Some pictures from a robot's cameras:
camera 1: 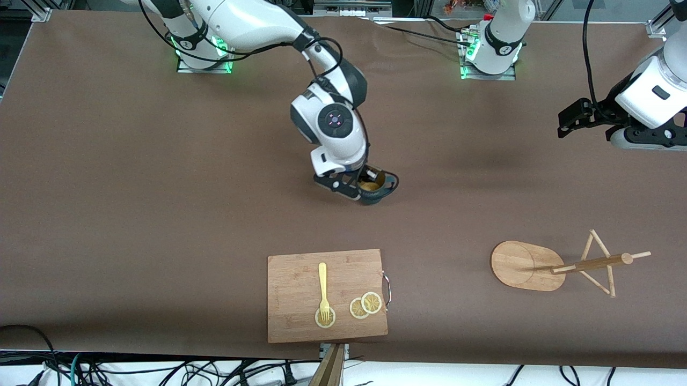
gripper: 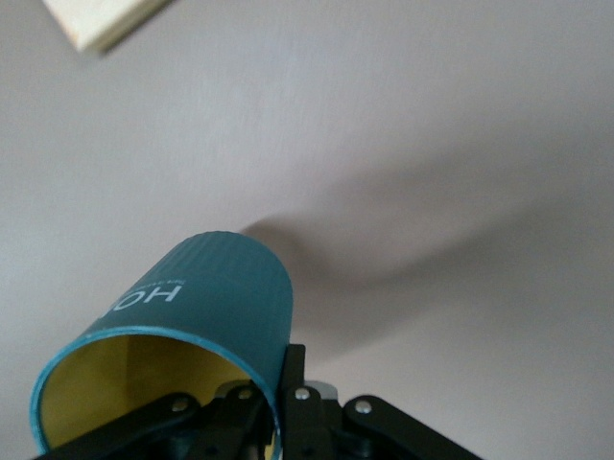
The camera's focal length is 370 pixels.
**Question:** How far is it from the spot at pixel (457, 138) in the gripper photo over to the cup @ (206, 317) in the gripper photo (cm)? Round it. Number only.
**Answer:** 18

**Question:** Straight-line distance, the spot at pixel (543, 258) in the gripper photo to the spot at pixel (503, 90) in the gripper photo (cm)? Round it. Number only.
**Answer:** 11

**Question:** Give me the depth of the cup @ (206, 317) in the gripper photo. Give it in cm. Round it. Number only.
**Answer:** 11

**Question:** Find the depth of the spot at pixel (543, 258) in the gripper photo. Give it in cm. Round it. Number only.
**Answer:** 23

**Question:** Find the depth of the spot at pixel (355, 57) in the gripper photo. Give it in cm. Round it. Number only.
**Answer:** 22

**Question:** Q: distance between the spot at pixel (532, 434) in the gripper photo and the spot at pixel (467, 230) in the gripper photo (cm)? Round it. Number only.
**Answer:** 16

